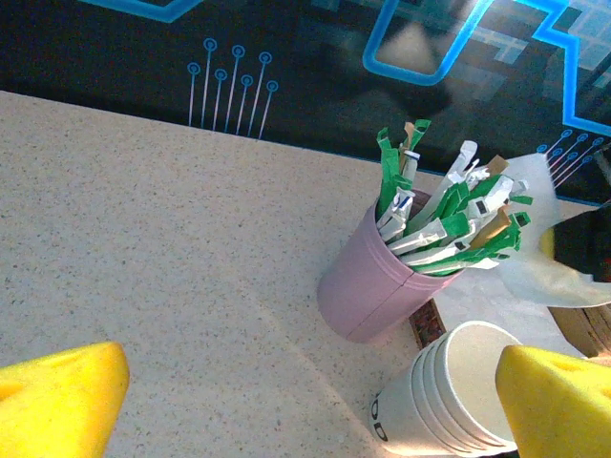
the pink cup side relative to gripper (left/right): Right
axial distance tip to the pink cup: 0.222 m
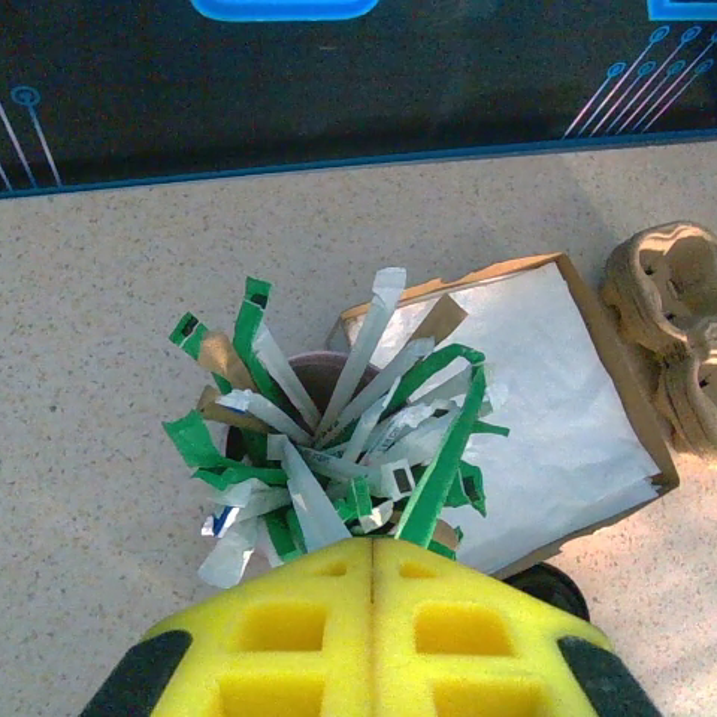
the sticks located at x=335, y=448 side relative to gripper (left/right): Left
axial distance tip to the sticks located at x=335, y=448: 0.142 m
